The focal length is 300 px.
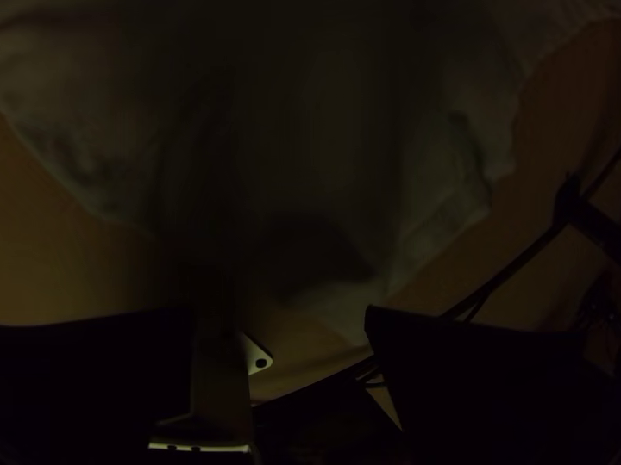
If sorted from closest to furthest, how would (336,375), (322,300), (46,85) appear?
(46,85) < (322,300) < (336,375)

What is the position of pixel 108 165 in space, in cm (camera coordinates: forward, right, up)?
(10.1, -8.3, 2.9)

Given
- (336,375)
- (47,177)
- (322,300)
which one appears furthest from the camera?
(336,375)

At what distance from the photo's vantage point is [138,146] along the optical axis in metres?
0.102

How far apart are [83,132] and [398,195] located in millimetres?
149

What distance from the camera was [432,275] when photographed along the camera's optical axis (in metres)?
0.185

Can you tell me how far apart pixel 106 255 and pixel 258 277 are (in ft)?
0.260

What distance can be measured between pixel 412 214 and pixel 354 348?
0.347 ft

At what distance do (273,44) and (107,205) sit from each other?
0.098 m

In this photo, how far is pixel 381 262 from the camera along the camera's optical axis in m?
0.165

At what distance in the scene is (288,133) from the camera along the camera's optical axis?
0.387 feet

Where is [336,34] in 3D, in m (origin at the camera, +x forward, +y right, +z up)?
(0.101, 0.013, 0.080)

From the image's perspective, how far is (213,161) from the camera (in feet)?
0.377

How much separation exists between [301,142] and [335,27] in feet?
0.171

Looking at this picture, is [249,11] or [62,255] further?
[62,255]

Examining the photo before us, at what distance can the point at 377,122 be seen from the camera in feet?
0.409

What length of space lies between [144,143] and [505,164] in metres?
0.197

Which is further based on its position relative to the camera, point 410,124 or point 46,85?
point 410,124

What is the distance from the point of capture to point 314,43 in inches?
3.99

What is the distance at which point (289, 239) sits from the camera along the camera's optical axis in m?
0.143

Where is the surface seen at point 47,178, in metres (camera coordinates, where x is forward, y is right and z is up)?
(0.095, -0.118, 0.026)

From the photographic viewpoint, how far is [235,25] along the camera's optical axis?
0.090 metres

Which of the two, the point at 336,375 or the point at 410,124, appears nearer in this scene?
the point at 410,124
